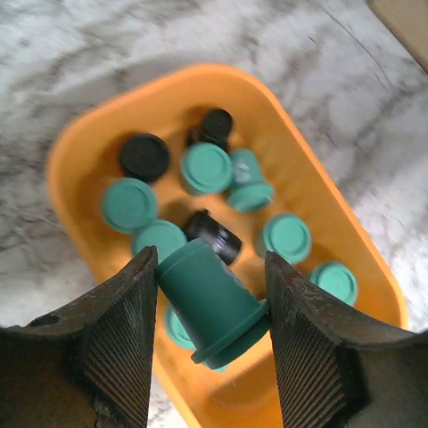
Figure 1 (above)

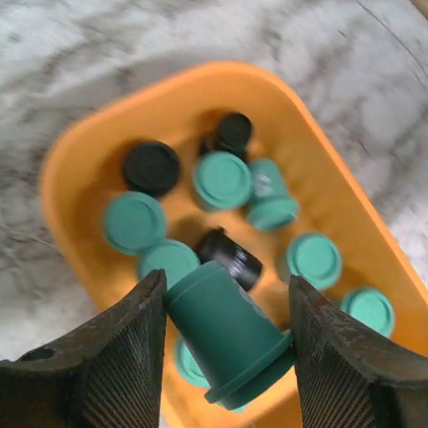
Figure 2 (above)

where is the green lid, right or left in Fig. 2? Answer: left
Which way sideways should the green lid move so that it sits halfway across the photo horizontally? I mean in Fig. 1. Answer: right
